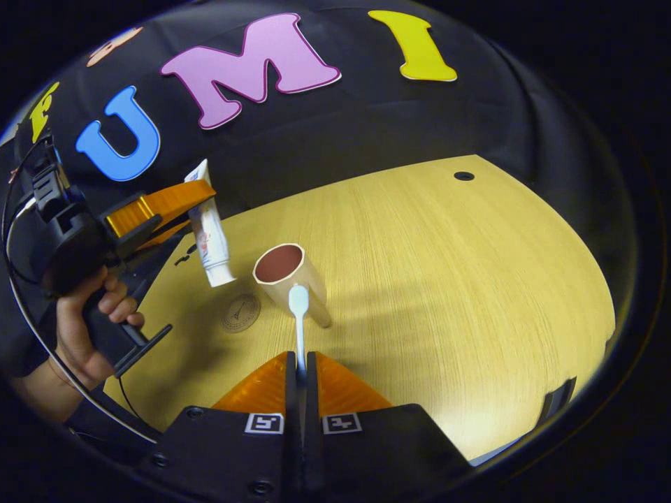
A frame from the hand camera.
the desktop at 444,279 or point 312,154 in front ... the desktop at 444,279
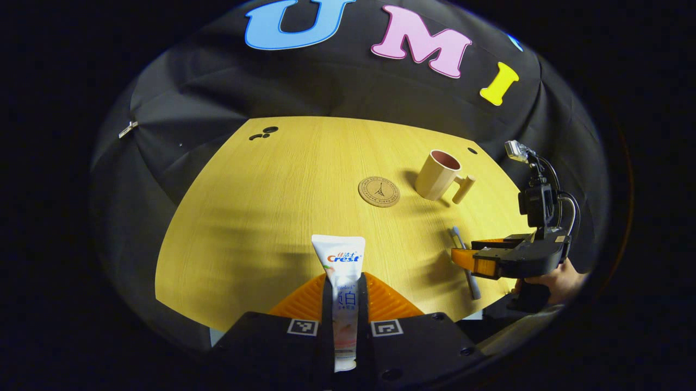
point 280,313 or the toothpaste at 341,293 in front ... point 280,313
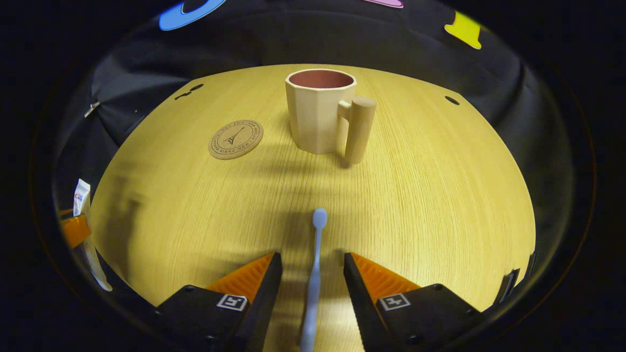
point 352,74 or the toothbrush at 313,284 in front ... the toothbrush at 313,284
